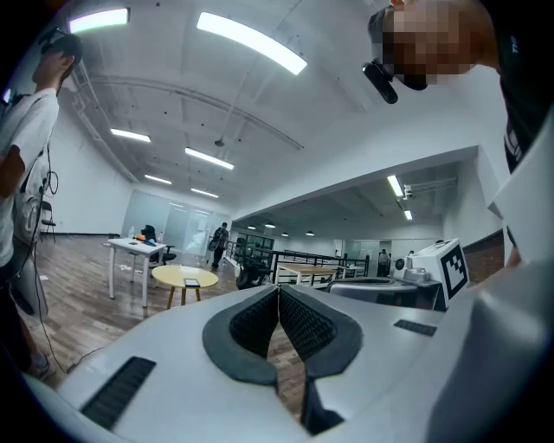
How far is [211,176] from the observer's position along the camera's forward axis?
5.521m

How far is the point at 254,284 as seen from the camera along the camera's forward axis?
6.340 ft

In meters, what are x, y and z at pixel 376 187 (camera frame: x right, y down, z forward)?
(3.400, -1.141, 3.785)

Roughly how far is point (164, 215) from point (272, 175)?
18.403 feet

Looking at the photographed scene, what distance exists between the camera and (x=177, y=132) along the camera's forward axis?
2843mm

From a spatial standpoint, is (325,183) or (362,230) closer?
(325,183)

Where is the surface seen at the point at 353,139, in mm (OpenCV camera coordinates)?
(1192, -1273, 1694)

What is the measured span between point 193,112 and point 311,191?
3277mm

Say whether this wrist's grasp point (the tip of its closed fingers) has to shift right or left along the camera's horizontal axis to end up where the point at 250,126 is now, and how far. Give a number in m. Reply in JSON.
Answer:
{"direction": "left", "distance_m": 0.649}

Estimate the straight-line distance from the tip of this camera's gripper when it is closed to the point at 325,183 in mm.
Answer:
2203

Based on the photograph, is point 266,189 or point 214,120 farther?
point 266,189

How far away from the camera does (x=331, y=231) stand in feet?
20.691

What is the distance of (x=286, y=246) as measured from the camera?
6.696m

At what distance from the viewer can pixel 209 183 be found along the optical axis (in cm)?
620.6

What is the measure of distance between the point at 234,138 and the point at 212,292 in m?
3.725

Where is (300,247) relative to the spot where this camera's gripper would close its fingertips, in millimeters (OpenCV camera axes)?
(1195, 1332, 6564)

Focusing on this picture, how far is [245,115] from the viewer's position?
2088 mm

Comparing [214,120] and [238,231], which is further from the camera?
[238,231]

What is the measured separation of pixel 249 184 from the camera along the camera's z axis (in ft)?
18.482

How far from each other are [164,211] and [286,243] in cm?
635.3

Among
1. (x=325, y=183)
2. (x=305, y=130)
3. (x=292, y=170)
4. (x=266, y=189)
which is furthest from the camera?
(x=266, y=189)

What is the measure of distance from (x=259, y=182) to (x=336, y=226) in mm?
4350

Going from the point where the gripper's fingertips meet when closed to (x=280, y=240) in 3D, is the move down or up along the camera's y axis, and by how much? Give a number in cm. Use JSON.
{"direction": "down", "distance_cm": 97.1}

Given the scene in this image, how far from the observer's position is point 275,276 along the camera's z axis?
2.943m

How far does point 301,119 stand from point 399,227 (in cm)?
610.5

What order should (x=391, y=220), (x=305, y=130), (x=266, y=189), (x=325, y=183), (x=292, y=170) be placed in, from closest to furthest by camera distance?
(x=325, y=183) → (x=305, y=130) → (x=292, y=170) → (x=266, y=189) → (x=391, y=220)

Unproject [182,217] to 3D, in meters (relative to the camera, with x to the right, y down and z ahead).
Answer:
(-4.758, -0.145, 5.682)
